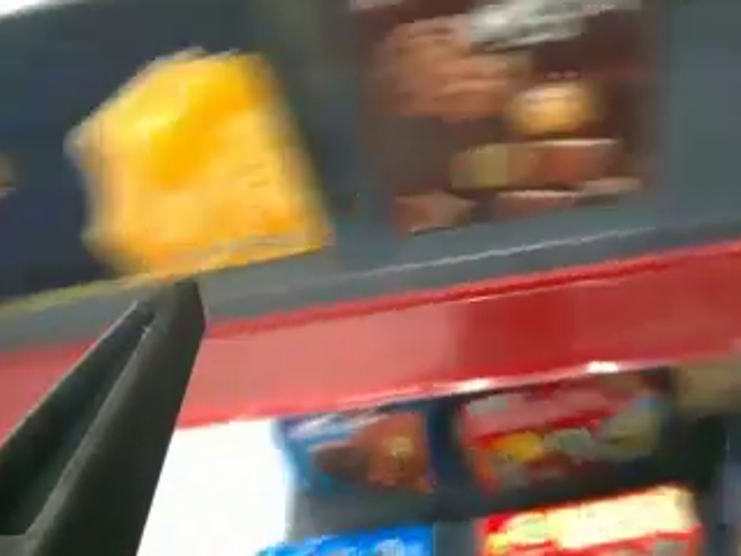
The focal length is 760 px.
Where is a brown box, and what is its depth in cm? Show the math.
Position in the image: (496, 12)
Endpoints: (364, 81), (654, 81)
Size in pixels = 654 - 364 = 290 px
True size ≈ 8.4 cm
Depth = focal length · true size / size in pixels = 760 · 8.4 / 290 = 22.0 cm
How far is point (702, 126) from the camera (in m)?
0.271
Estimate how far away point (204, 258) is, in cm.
26.2
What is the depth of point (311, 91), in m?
0.218
